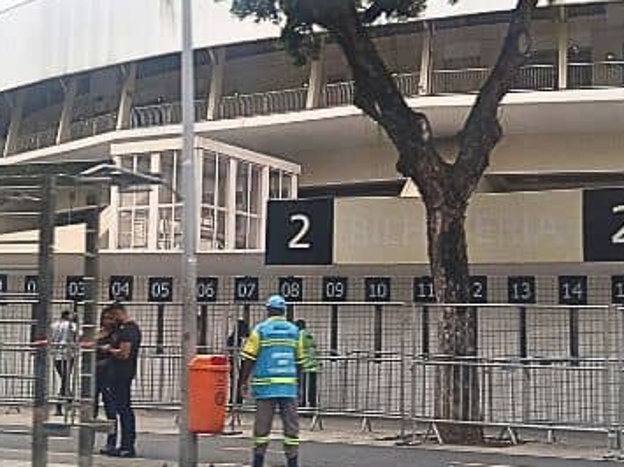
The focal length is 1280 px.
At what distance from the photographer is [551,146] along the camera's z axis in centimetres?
3871

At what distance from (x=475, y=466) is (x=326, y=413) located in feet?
17.6

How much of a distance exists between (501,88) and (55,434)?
993 cm

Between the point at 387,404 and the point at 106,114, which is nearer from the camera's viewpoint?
the point at 387,404

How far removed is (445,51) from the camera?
38932mm

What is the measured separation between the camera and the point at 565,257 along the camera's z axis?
20704mm

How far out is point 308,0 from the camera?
1852 centimetres

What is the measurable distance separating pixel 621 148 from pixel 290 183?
1142 cm

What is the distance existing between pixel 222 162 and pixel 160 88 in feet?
57.9

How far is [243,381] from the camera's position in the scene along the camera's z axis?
1964cm

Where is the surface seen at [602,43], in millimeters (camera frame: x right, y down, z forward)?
(8309, -5475, 37215)

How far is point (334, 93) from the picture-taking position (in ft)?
128

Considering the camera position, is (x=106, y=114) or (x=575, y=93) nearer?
(x=575, y=93)

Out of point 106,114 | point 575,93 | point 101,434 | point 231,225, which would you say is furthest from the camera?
point 106,114

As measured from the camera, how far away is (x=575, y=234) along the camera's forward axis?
20.6 metres

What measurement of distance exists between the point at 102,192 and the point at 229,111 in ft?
97.9

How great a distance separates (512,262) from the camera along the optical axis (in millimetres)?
21360

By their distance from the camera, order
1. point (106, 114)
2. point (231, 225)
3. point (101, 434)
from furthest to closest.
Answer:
1. point (106, 114)
2. point (231, 225)
3. point (101, 434)

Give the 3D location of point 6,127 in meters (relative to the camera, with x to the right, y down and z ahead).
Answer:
(-12.98, -4.51, 53.94)

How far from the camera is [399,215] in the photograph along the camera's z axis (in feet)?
72.7

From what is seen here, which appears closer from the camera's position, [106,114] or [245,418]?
[245,418]

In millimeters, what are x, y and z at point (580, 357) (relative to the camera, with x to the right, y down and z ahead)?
(3969, 1831, 19194)

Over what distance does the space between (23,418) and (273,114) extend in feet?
66.9
